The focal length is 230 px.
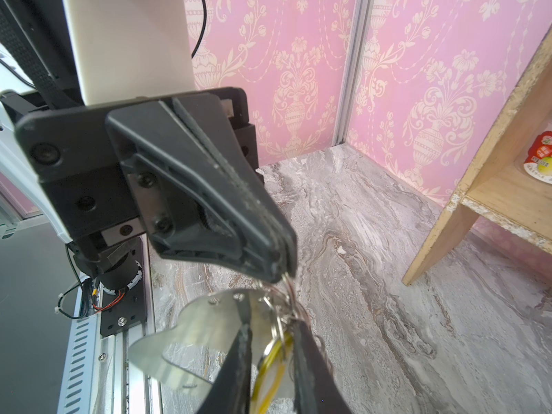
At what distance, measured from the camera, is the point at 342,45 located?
730 mm

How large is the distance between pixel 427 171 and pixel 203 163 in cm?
74.2

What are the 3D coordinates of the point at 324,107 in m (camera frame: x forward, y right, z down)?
(0.828, 0.172, -0.334)

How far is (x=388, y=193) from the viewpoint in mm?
670

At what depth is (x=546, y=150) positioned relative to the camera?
1.047ft

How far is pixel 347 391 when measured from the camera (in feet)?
1.12

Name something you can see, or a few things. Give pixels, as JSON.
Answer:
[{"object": "keyring", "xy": [204, 323]}, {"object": "keys", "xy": [270, 369]}]

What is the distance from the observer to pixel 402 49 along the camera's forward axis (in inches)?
24.70

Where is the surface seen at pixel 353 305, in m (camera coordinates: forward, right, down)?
(0.433, 0.142, 0.168)

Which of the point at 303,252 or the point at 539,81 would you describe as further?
the point at 303,252

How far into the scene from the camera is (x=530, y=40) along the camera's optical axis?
0.42 meters

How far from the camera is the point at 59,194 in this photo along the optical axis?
0.310 ft

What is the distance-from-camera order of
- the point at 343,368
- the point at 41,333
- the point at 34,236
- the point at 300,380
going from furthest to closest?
the point at 34,236 → the point at 41,333 → the point at 343,368 → the point at 300,380

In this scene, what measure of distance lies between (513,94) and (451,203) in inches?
5.45

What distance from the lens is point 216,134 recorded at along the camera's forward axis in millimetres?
88

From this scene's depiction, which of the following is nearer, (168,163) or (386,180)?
(168,163)

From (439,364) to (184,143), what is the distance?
474mm

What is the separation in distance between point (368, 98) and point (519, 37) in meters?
0.37
